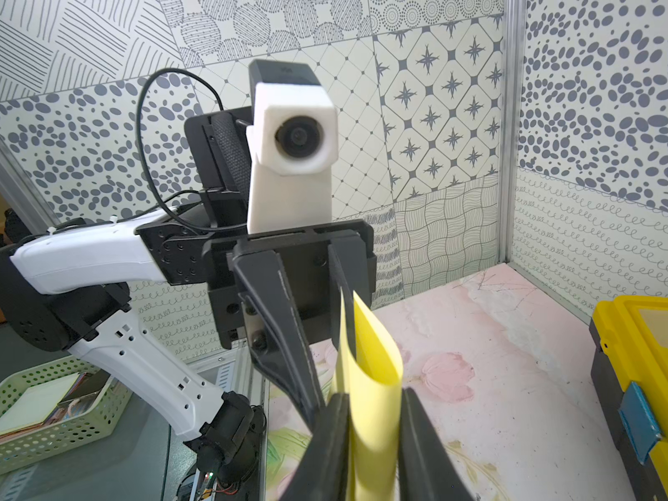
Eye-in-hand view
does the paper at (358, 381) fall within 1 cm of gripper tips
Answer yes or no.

no

